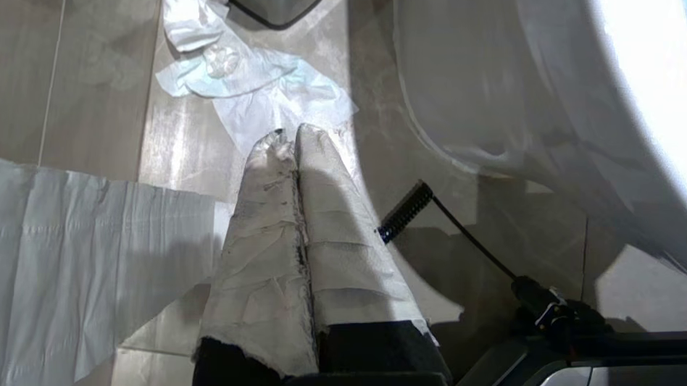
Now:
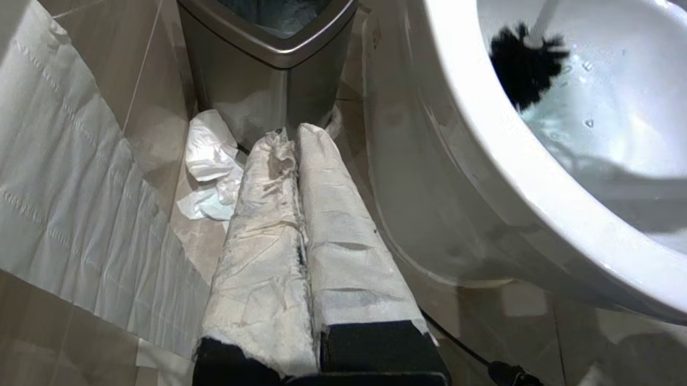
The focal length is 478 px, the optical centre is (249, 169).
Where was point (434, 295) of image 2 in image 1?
[456, 185]
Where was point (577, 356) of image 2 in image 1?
[602, 251]
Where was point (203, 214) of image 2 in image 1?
[189, 90]
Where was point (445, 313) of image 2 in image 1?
[464, 205]
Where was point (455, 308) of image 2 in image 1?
[475, 198]
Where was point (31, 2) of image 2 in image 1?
out of view
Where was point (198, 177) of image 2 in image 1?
[179, 46]
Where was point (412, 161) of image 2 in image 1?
[458, 29]
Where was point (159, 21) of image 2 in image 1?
out of view
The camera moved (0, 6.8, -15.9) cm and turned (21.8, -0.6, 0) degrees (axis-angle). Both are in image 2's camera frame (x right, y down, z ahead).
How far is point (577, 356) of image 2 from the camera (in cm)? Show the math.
Match in image 1: (602, 251)
Lens distortion: small
Corrected for the turn = (602, 251) rotated by (-21.8, 0.6, 0) degrees = (666, 464)
Shift in y = 464 − 356 = 108 px
Pixels from centre = 464 − 169 = 295 px
Depth = (focal length × move down − pixels from centre × move ahead) / shift = (478 × 6.8 − 295 × (-15.9)) / 108 = (3250.4 − (-4690.5)) / 108 = 7940.9 / 108 = 73.5 cm
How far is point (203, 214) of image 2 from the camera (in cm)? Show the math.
Match in image 1: (189, 90)
Lens distortion: small
Corrected for the turn = (189, 90) rotated by (-21.8, 0.6, 0) degrees = (194, 274)
Shift in y = 274 − 214 = 60 px
Pixels from centre = 274 − 169 = 105 px
Depth = (focal length × move down − pixels from centre × move ahead) / shift = (478 × 6.8 − 105 × (-15.9)) / 60 = (3250.4 − (-1669.5)) / 60 = 4919.9 / 60 = 82.0 cm
